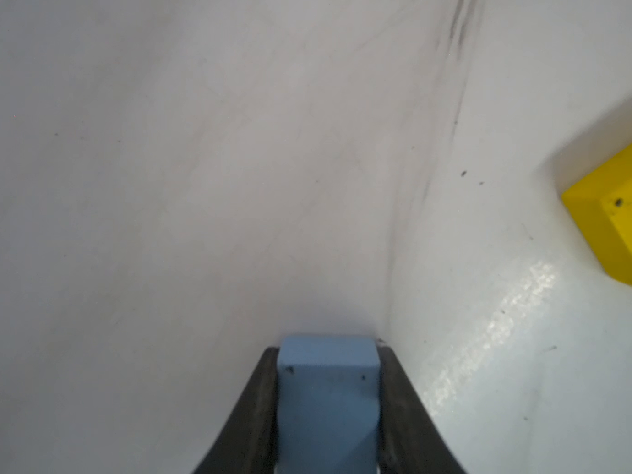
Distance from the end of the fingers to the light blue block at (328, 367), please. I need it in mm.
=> roughly 14 mm
